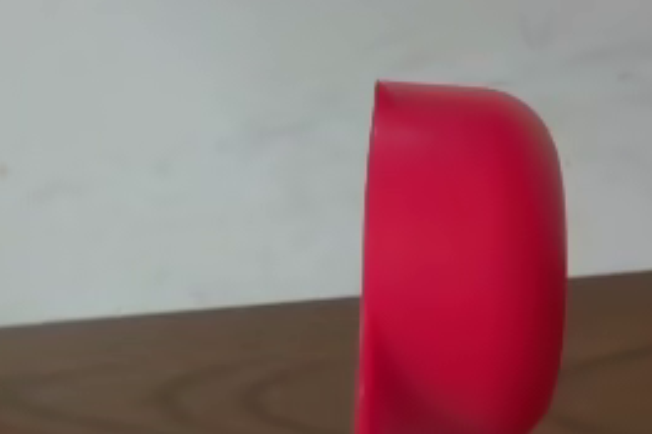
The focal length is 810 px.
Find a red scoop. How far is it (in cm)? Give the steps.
Position in the image: (462, 306)
Endpoints: (363, 287), (564, 296)
Span in pixels = sqrt((564 - 363)^2 + (296 - 287)^2) = 201 px
Physical span: about 2.4 cm
Depth = focal length * physical span / span in pixels = 810 * 2.4 / 201 = 9.7 cm
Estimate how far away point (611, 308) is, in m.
0.48
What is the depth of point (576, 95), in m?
0.45
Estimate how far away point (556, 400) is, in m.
0.43
